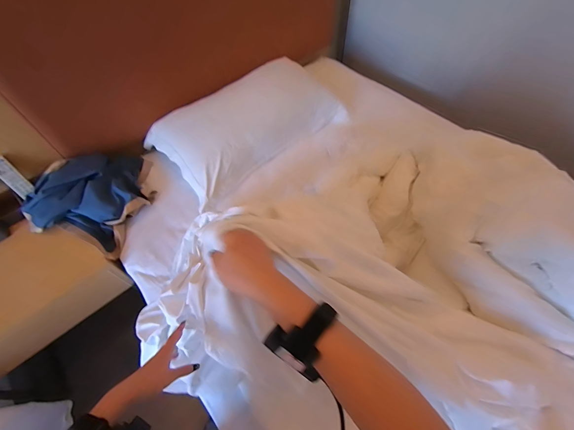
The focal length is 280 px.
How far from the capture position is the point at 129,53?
0.875m

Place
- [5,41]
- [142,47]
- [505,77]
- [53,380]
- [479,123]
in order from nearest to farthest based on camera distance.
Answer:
[5,41]
[142,47]
[53,380]
[505,77]
[479,123]

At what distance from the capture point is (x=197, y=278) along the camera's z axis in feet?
1.875

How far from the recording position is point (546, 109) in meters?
1.375

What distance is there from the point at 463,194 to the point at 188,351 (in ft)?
2.344

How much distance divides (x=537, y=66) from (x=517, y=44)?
0.486 feet

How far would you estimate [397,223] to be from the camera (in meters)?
0.806

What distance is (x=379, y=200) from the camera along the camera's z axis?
0.821 meters

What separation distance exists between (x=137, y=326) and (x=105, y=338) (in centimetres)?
100.2

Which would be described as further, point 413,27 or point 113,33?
point 413,27

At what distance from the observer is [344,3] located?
4.908ft

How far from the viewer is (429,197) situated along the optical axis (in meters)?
0.694

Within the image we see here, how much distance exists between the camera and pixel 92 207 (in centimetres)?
94.3

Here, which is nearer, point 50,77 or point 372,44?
point 50,77

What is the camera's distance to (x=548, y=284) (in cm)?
59.8

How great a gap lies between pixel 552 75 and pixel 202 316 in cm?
185.2

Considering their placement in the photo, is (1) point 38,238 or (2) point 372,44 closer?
(1) point 38,238

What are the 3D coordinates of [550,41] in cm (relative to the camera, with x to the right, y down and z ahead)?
(122.2, -80.5, 128.4)

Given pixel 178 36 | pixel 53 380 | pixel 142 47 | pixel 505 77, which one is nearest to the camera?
pixel 142 47

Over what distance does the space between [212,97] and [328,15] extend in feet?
2.880

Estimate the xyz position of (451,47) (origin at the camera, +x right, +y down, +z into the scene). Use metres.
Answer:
(0.910, -0.927, 1.525)

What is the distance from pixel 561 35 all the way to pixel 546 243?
1.326m

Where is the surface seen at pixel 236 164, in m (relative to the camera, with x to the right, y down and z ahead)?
(-0.184, -0.182, 1.005)
